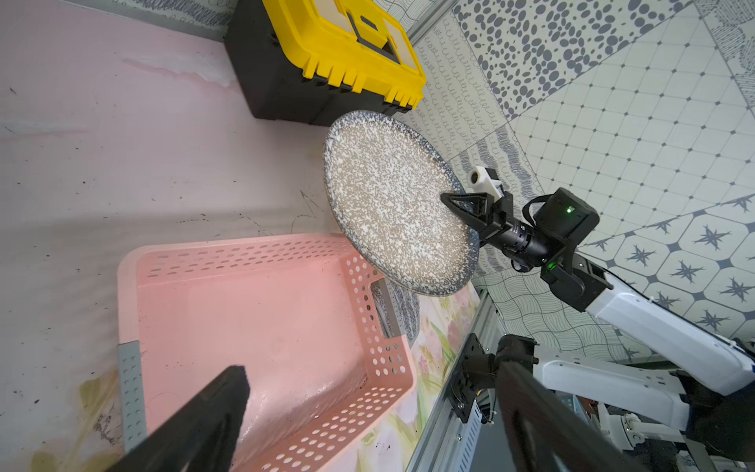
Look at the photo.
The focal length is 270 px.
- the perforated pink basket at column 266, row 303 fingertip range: 278 mm
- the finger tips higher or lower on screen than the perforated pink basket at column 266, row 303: lower
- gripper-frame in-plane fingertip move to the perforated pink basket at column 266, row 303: left: 135 mm, down: 141 mm
